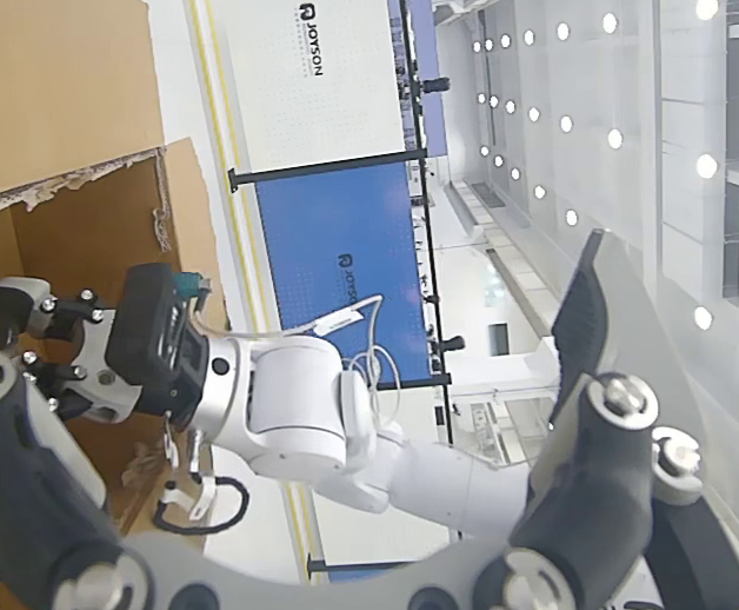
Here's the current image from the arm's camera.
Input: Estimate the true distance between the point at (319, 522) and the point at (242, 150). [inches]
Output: Somewhere around 97.1 inches.
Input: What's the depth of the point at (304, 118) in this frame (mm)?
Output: Close to 3043 millimetres.
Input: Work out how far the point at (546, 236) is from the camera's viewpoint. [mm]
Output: I'd estimate 7460 millimetres.
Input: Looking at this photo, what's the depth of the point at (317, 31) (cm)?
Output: About 284.7 centimetres from the camera.
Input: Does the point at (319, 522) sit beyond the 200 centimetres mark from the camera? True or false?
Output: True
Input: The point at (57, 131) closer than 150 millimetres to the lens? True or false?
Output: False
